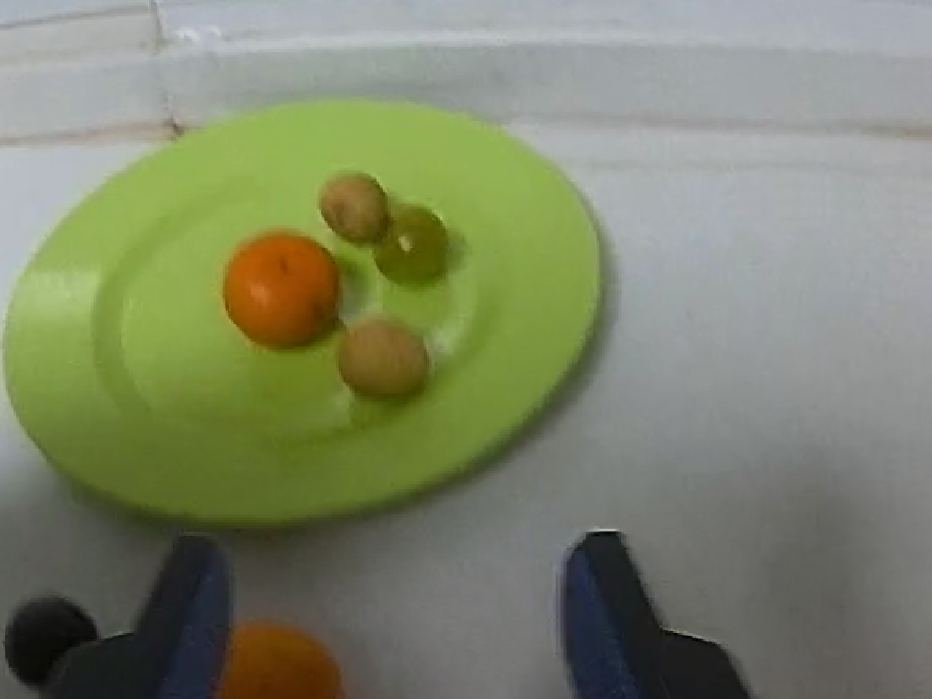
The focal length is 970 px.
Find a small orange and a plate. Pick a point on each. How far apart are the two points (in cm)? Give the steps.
Small orange: pixel (282, 277), depth ≈ 32.5 cm
Plate: pixel (132, 377), depth ≈ 34.1 cm
Difference across the image ≈ 6.7 cm
Depth difference = 34.1 − 32.5 = 1.6 cm
Distance = √(difference across the image² + depth difference²) = √(6.7² + 1.6²) = 6.9 cm
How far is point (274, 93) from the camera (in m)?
0.446
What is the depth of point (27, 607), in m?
0.254
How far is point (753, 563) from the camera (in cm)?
26.3
